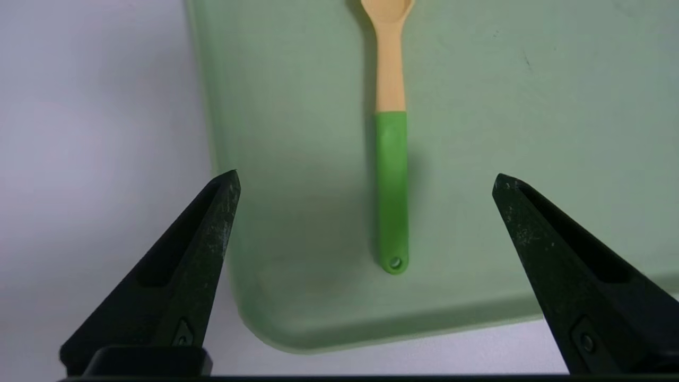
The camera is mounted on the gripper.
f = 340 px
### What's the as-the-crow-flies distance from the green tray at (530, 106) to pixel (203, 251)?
164 millimeters

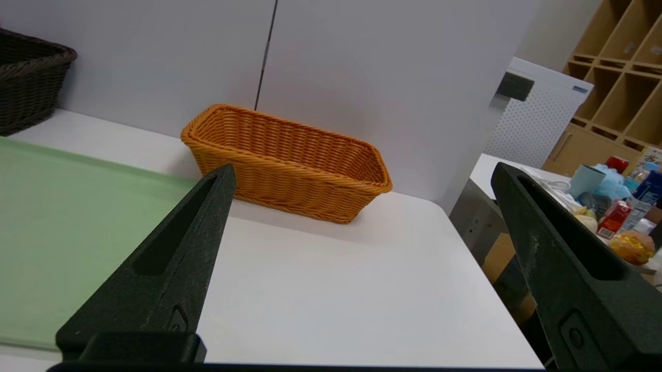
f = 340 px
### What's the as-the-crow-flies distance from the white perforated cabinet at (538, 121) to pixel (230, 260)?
1435 millimeters

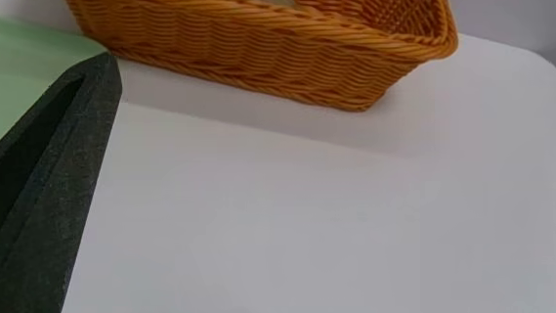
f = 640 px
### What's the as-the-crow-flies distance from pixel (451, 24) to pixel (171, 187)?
224 millimeters

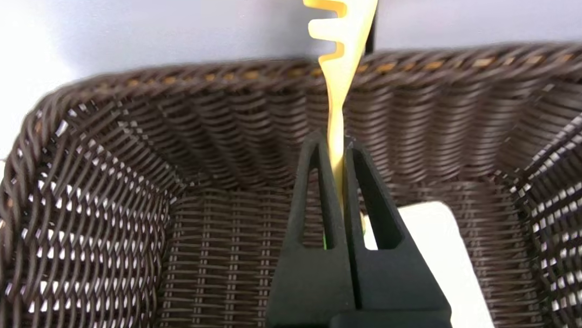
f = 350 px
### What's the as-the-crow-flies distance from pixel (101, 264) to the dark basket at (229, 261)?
74 millimeters

